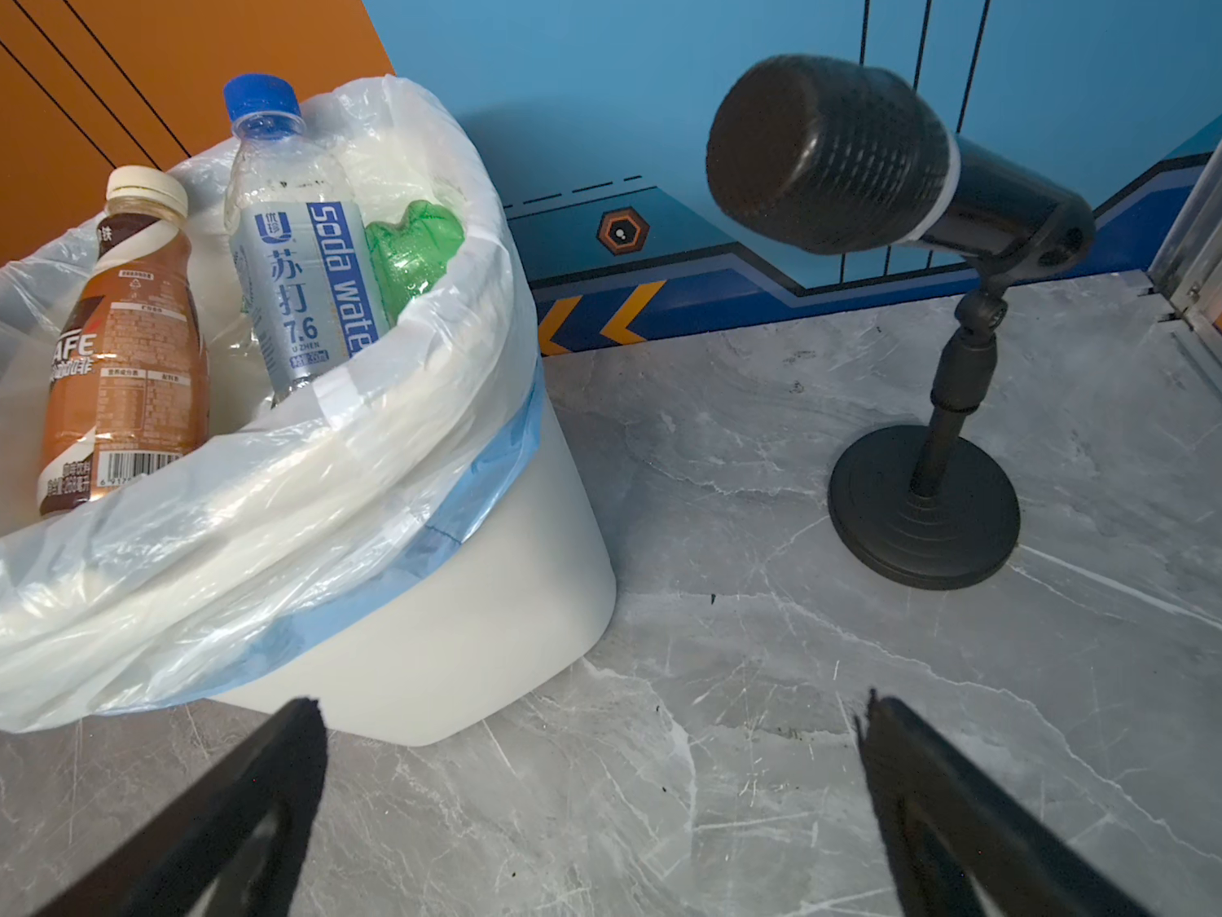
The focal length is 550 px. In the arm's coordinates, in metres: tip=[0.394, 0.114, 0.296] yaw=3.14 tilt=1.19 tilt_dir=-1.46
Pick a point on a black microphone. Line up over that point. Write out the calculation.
Black microphone: pixel (827, 160)
Going straight down, the gripper lands at: (725, 850)
Gap right in the picture ≈ 0.066 m
Gap up in the picture ≈ 0.101 m
Picture right, in the arm's axes = (cos(yaw), sin(yaw)) = (cos(3.14), sin(3.14)) = (-1.000, 0.002)
Picture up, in the arm's axes = (-sin(yaw), cos(yaw)) = (-0.002, -1.000)
Move = gap right × picture right + gap up × picture up = 0.066 × (-1.000, 0.002) + 0.101 × (-0.002, -1.000) = (-0.066, -0.101) m
New position = tip + move = (0.394, 0.114) + (-0.066, -0.101) = (0.328, 0.013) m
Length of the move = √((-0.066)² + (-0.101)²) = 0.121 m
Lined up already (within 0.02 m)? 0.121 ≥ 0.02, so no
